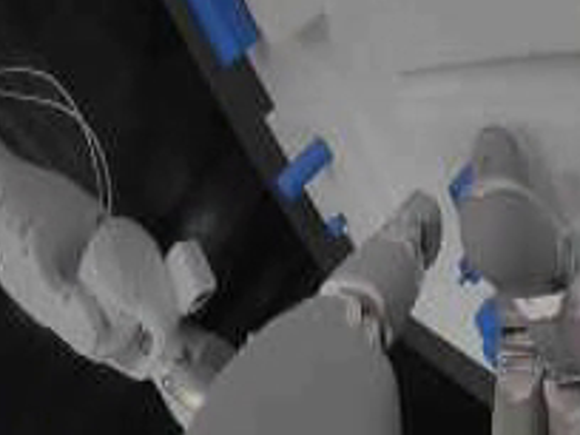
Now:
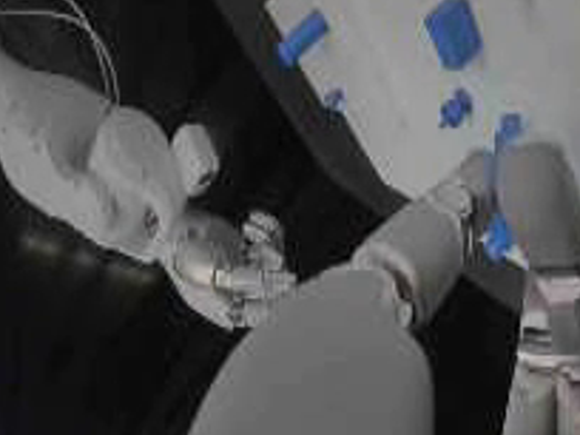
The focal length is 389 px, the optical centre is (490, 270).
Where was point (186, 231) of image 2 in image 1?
[180, 352]
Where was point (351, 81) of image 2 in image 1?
[357, 212]
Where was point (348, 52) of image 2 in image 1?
[356, 185]
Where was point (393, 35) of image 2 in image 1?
[407, 177]
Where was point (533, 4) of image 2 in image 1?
out of view
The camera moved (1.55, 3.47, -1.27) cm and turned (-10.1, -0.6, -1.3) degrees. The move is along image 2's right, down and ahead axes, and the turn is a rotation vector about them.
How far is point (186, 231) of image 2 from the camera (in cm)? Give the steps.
Same point in image 1: (180, 352)
Lens distortion: too large to triangulate
Estimated depth ≈ 31.6 cm
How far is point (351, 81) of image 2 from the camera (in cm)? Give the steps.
Same point in image 1: (357, 212)
Lens distortion: too large to triangulate
Estimated depth ≈ 28.1 cm
